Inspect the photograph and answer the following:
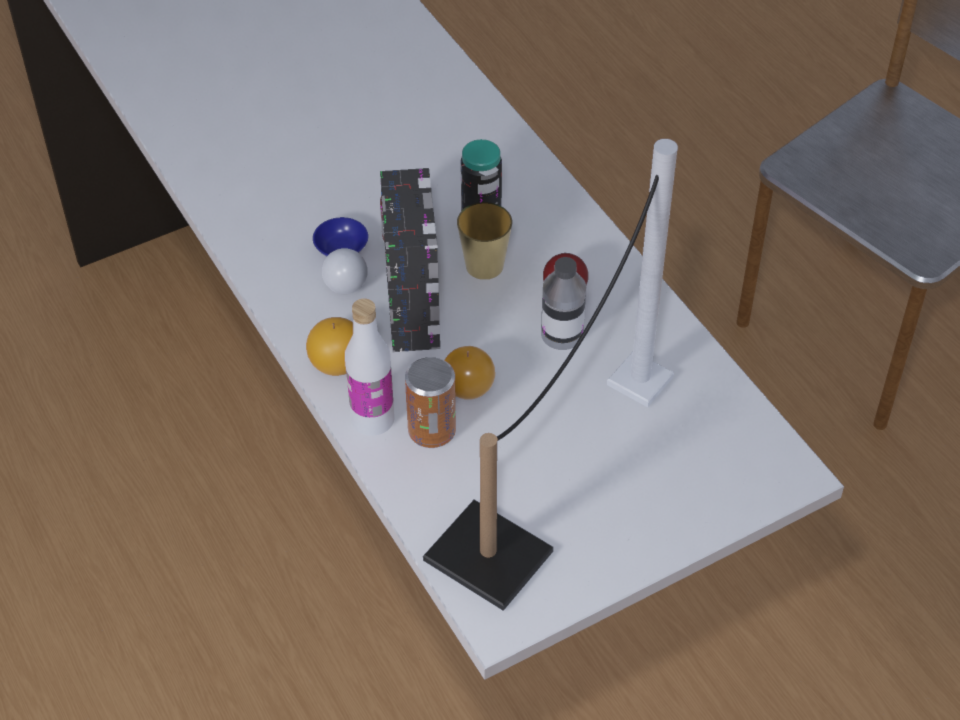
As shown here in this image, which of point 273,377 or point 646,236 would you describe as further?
point 273,377

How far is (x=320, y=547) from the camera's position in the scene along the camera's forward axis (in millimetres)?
3349

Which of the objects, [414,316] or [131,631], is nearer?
[414,316]

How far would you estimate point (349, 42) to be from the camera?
2874 millimetres

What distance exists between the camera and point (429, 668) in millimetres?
3176

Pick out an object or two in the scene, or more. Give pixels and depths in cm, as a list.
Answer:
- cup (484,238): 254.1 cm
- box (411,259): 229.2 cm

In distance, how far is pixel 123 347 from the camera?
144.87 inches

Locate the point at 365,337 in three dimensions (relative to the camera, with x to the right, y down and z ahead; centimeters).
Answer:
(-14.8, -2.9, 220.5)

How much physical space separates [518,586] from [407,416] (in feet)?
0.960

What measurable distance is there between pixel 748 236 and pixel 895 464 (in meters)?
0.684

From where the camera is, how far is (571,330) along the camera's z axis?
94.85 inches

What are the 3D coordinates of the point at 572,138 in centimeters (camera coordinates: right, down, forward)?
(22.2, -53.1, 409.8)

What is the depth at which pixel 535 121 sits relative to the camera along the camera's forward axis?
13.571 feet

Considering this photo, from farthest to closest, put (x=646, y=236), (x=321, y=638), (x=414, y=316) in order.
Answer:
(x=321, y=638) > (x=414, y=316) > (x=646, y=236)

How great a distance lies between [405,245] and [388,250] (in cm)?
2.4

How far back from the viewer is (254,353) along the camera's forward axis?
12.034 feet

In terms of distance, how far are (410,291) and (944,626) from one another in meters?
1.448

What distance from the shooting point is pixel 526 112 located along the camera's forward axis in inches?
163.67
